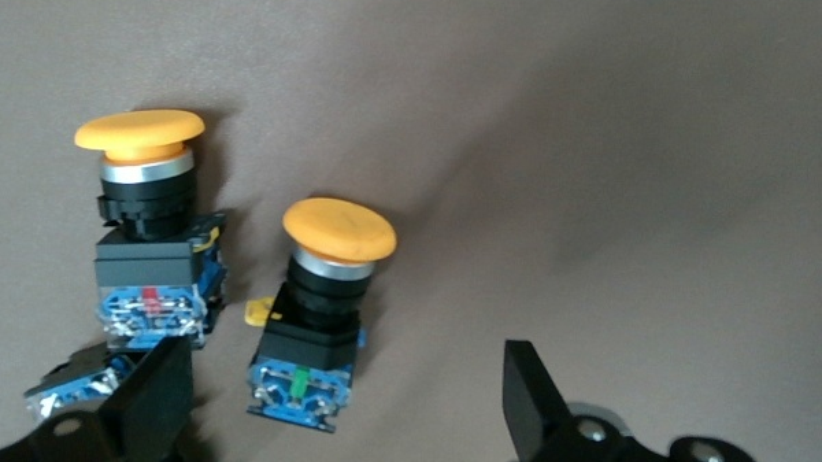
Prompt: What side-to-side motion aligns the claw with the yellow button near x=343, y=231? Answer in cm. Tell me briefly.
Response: Maybe 0.3 cm left.

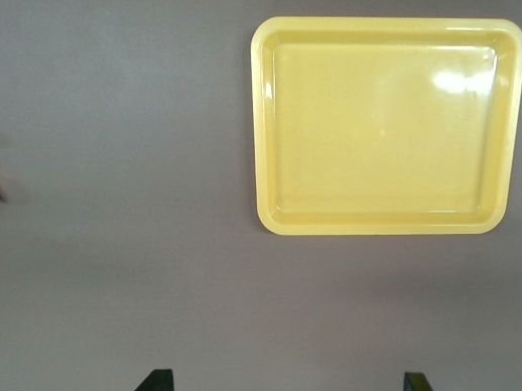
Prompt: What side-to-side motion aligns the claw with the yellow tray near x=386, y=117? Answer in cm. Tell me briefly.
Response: Maybe 10.4 cm right.

